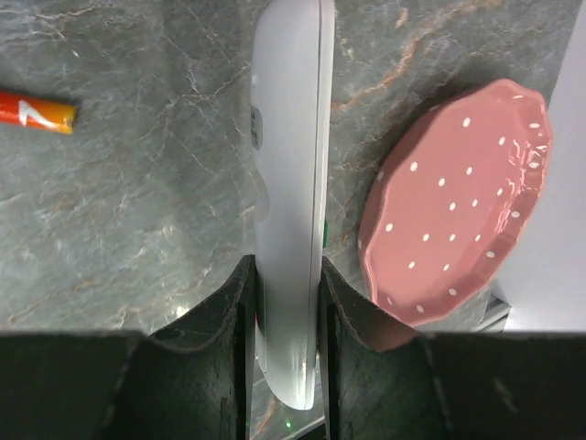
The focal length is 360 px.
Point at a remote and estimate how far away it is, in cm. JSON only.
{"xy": [291, 183], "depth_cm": 10.1}
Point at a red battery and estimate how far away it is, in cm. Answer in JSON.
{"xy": [37, 113], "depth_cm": 12.5}
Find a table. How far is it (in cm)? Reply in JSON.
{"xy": [137, 230], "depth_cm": 17.0}
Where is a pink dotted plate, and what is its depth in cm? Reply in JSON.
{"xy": [458, 202], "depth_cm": 27.9}
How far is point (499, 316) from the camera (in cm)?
44.7
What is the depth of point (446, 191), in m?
0.265
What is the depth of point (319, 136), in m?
0.097
